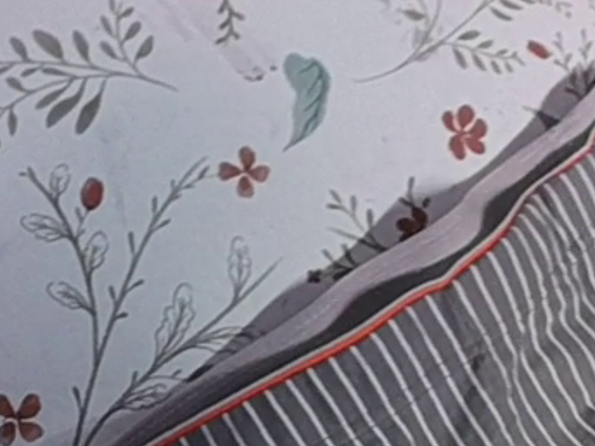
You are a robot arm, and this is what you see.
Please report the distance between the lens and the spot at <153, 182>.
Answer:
5.6 in.
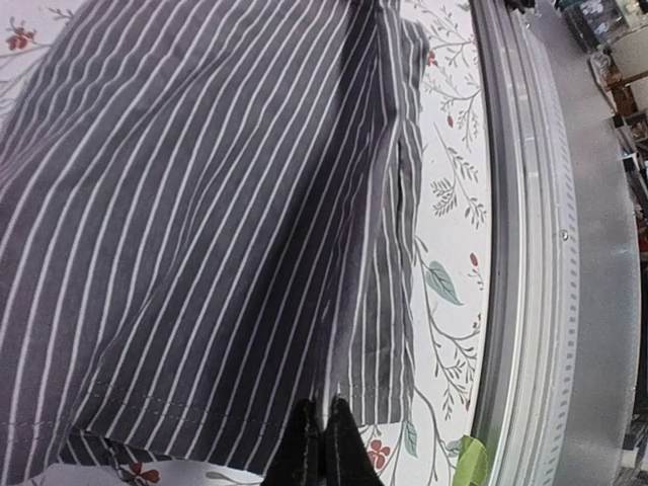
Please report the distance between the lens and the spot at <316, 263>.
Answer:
4.9 in.
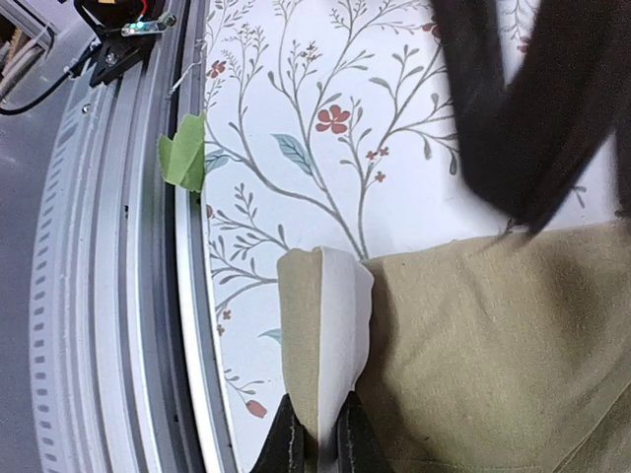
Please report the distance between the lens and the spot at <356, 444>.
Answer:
2.6 in.
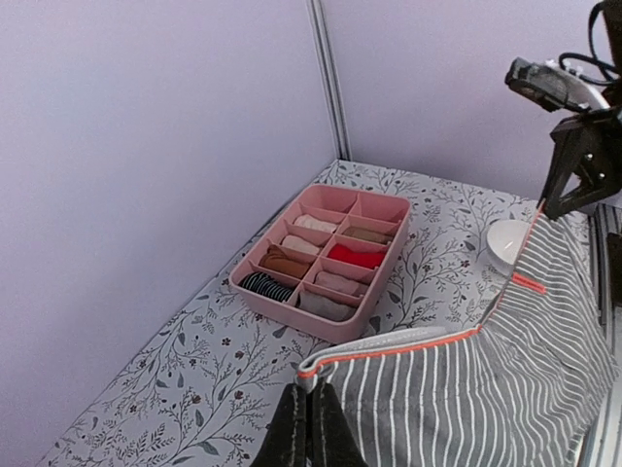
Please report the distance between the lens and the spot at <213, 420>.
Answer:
17.1 in.
